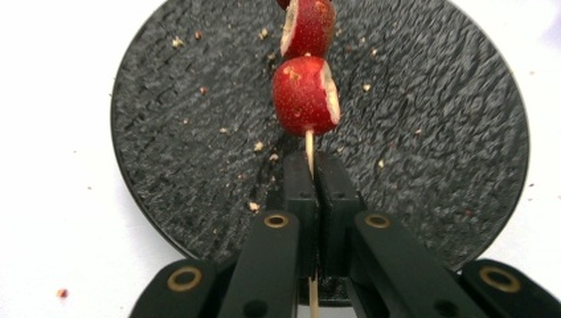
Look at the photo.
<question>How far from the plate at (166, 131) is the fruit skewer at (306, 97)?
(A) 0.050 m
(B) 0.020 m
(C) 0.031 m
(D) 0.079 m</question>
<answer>(D)</answer>
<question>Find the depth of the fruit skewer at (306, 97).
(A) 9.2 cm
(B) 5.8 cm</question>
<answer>(A)</answer>
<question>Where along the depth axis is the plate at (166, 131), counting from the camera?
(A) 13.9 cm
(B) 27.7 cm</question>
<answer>(A)</answer>
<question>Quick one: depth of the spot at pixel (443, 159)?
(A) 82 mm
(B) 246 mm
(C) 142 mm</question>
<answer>(C)</answer>
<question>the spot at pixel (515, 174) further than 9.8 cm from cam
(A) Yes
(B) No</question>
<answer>(A)</answer>
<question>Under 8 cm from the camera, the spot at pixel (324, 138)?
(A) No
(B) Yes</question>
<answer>(A)</answer>
